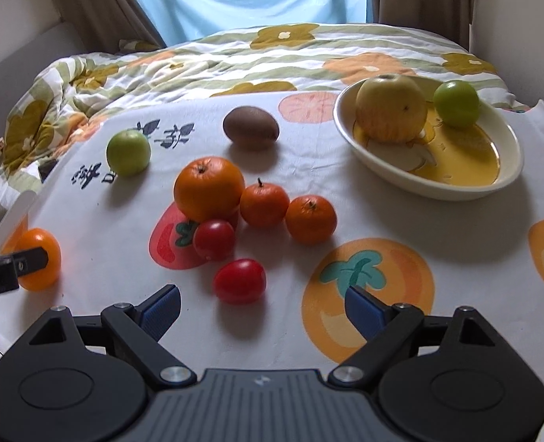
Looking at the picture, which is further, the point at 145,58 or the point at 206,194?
the point at 145,58

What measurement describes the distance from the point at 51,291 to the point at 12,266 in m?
0.105

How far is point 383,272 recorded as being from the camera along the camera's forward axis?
0.632ft

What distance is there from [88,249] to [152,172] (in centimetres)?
11.0

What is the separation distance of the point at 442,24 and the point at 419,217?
4.758 feet

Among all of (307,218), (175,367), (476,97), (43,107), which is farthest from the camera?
(43,107)

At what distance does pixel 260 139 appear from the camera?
27.8 cm

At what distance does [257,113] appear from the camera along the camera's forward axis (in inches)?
11.16

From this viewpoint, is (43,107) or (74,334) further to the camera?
(43,107)

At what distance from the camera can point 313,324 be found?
0.178 m

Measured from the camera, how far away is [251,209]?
0.706ft

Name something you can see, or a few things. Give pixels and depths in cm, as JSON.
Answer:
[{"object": "green apple", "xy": [127, 152], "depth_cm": 28.2}, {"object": "kiwi", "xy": [251, 127], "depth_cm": 27.8}, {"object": "red cherry tomato", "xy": [240, 280], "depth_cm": 18.2}, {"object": "green fruit", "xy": [456, 103], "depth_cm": 24.3}, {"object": "cream bowl", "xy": [426, 190], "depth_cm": 19.9}, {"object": "yellow apple", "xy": [391, 107], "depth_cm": 22.8}]

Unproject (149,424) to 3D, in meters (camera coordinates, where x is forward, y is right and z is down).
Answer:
(0.040, -0.022, 0.037)

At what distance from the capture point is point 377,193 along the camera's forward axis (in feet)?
0.777

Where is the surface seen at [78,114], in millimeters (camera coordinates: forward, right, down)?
(872, -718, -400)

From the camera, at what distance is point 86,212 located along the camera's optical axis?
0.281m

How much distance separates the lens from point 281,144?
0.969 ft

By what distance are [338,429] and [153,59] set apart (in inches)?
52.76
